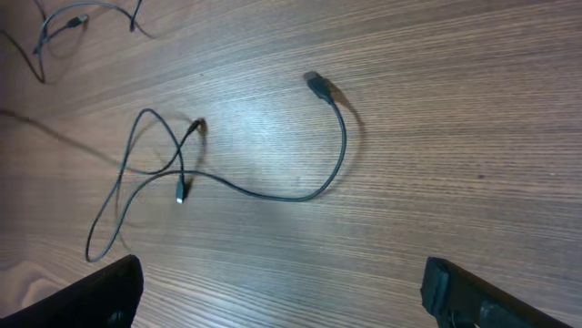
Operator: I wonder if the surface at (x=96, y=299) is further away from the camera than the surface at (x=225, y=96).
Robot: No.
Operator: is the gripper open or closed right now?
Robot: it's open, with its two fingers spread well apart.
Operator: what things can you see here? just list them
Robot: dark cables with connectors, a wooden surface, two black gripper fingers
Operator: Can you tell how much farther the camera is from the surface at (x=231, y=274) than from the surface at (x=482, y=25) in cm? No need to be exact. Number only.
Robot: 11
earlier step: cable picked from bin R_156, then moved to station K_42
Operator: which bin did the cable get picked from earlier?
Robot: bin R_156
Operator: how far away is the plug at (x=315, y=86) from the camera in this shot
[cm] No need to be exact. Number only.
Robot: 31
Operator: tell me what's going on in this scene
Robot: some thin dark cables with small connectors are lying on a brown wood-grain surface. two black gripper fingers poke in from the bottom corners, and nothing is between them.
